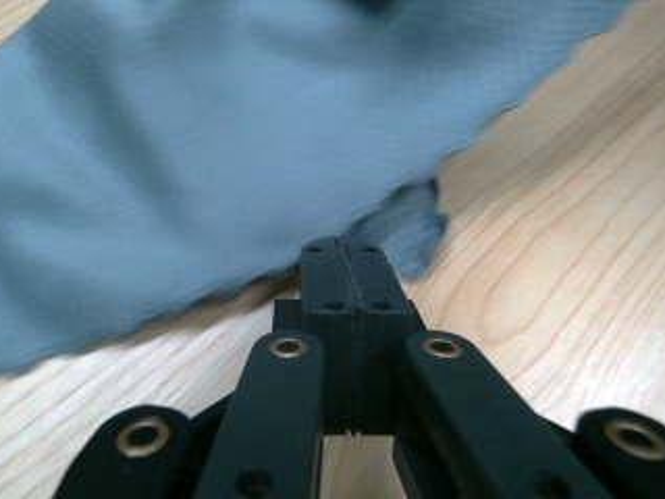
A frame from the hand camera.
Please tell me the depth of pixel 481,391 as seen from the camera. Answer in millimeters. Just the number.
62
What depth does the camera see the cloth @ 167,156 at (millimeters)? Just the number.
121
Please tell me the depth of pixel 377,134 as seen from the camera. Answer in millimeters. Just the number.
120
